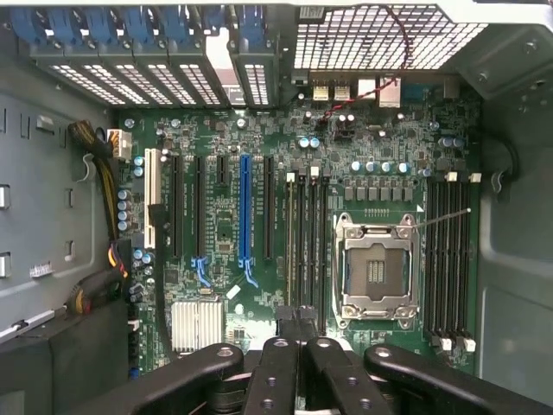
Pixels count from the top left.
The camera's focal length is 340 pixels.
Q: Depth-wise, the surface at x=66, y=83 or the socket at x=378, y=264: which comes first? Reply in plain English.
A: It looks like the surface at x=66, y=83 is nearer.
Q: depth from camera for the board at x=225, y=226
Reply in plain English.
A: The depth is 303mm.
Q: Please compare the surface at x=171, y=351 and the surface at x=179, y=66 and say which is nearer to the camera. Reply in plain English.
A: The surface at x=179, y=66 is closer to the camera.
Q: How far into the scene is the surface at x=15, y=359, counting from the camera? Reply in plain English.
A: The surface at x=15, y=359 sits about 179mm away.
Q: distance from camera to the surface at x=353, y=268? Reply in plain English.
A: It's roughly 299mm from the lens.
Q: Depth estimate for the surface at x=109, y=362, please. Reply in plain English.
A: About 254mm from the camera.
